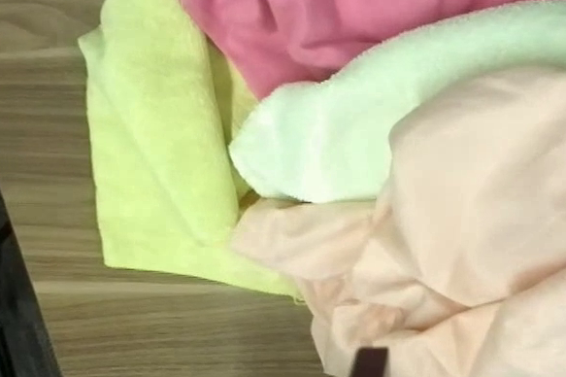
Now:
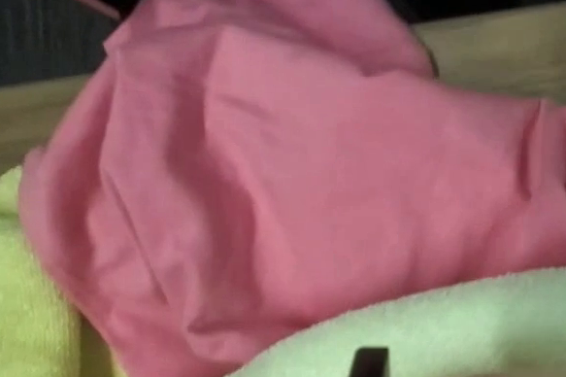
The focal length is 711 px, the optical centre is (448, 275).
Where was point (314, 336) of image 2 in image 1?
[384, 49]
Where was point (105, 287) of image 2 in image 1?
[223, 17]
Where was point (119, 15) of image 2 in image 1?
out of view
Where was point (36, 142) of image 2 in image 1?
out of view
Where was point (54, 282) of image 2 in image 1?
[191, 15]
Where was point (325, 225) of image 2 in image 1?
out of view
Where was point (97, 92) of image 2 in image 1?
out of view
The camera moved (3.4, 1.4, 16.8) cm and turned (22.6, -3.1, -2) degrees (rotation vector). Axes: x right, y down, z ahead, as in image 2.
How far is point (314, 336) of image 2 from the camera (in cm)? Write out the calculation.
In image 1: (384, 49)
Lens distortion: small
Without the rotation = (384, 49) rotated by (-22.6, 3.1, 2) degrees = (428, 336)
Parallax in x = 428 − 314 = 114 px
Pixels from centre = 428 − 448 = -20 px
Depth = (focal length × move right − pixels from centre × move ahead) / parallax = (711 × 3.4 − (-20) × 16.8) / 114 = (2417.4 − (-336)) / 114 = 2753.4 / 114 = 24.2 cm
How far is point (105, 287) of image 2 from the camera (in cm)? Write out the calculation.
In image 1: (223, 17)
Lens distortion: small
Without the rotation = (223, 17) rotated by (-22.6, 3.1, 2) degrees = (281, 303)
Parallax in x = 281 − 105 = 176 px
Pixels from centre = 281 − 448 = -167 px
Depth = (focal length × move right − pixels from centre × move ahead) / parallax = (711 × 3.4 − (-167) × 16.8) / 176 = (2417.4 − (-2805.6)) / 176 = 5223 / 176 = 29.7 cm
